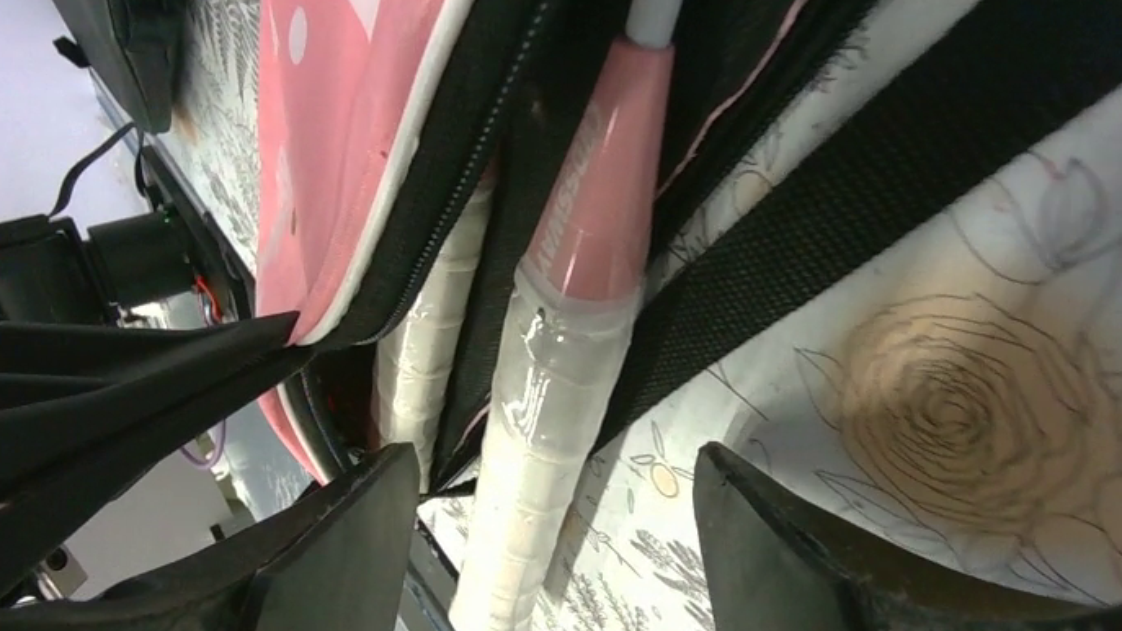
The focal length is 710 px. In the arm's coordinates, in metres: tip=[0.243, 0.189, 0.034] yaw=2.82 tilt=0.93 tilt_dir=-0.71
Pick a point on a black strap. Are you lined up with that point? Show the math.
Black strap: pixel (1067, 30)
Spot straight below the gripper: (585, 436)
Error right in the image ≈ 0.059 m
Error up in the image ≈ 0.084 m
Image right, in the arm's axes = (cos(yaw), sin(yaw)) = (cos(2.82), sin(2.82)) = (-0.949, 0.316)
Image up, in the arm's axes = (-sin(yaw), cos(yaw)) = (-0.316, -0.949)
Move = error right * image right + error up * image up = 0.059 * (-0.949, 0.316) + 0.084 * (-0.316, -0.949) = (-0.083, -0.061) m
Target = tip + move = (0.243, 0.189) + (-0.083, -0.061) = (0.160, 0.128) m
Length of the move = sqrt((-0.083)^2 + (-0.061)^2) = 0.103 m
Lined up (within 0.02 m)? 0.103 >= 0.02, so no
